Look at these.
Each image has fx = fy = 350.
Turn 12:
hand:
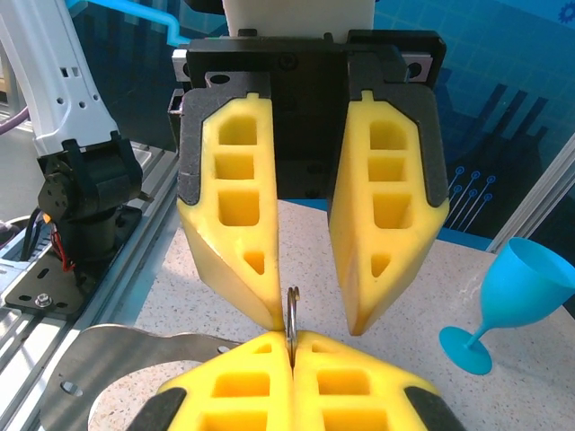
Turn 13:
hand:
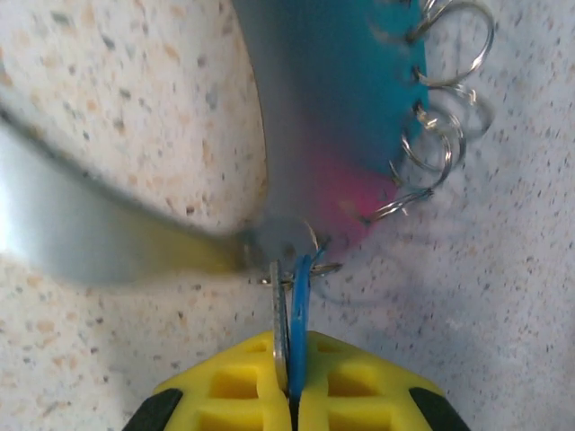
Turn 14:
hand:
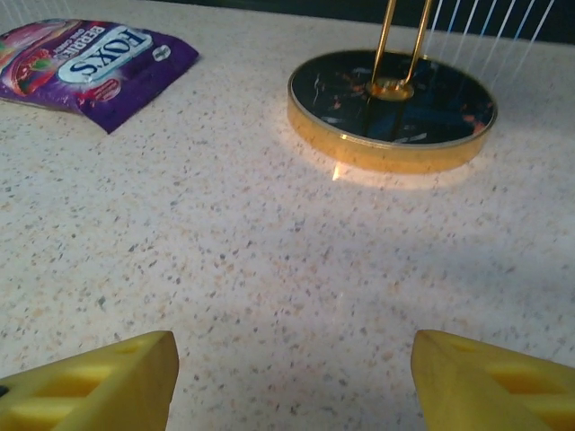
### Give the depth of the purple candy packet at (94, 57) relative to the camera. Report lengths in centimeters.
about 26.9 centimetres

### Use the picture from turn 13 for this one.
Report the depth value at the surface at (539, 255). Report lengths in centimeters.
about 17.6 centimetres

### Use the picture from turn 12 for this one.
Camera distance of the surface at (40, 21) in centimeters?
about 30.1 centimetres

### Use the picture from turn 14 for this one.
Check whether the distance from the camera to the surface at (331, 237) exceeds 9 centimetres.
yes

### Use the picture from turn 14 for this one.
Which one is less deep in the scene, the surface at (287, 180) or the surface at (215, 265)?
the surface at (215, 265)

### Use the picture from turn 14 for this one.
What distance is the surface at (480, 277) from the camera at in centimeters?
about 17.5 centimetres

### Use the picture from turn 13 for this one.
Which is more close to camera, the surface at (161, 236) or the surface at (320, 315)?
the surface at (161, 236)

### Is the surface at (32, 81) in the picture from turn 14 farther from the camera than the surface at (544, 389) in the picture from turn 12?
no

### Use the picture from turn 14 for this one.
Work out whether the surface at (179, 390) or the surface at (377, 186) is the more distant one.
the surface at (377, 186)

